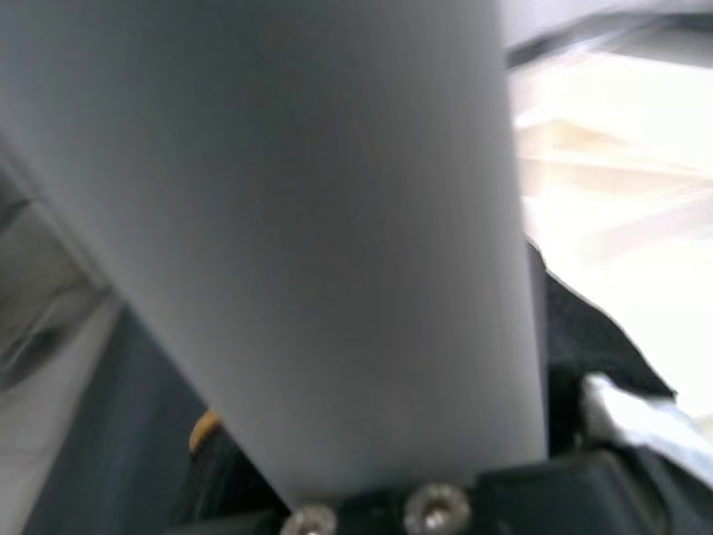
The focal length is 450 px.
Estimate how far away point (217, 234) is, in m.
0.052
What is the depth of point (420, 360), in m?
0.064
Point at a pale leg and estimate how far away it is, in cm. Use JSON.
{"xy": [333, 224], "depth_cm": 5.2}
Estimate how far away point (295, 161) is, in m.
0.048
